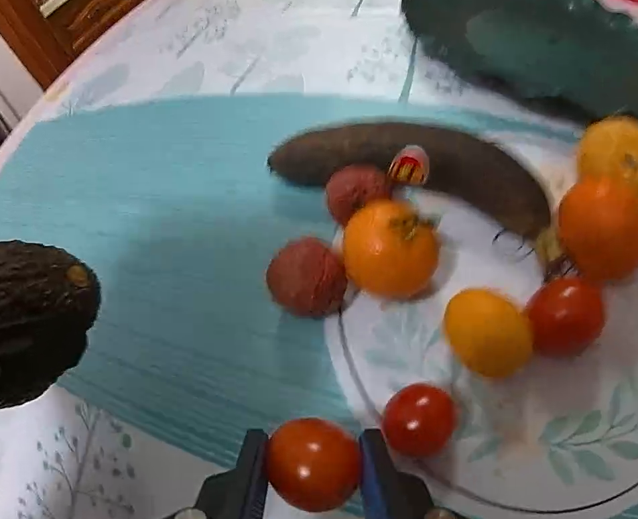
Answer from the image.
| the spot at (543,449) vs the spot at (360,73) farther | The spot at (360,73) |
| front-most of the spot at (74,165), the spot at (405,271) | The spot at (405,271) |
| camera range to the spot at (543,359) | 15 centimeters |
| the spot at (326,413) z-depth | 15 centimeters |
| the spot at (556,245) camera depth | 16 centimeters |
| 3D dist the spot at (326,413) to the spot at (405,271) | 6 centimeters |
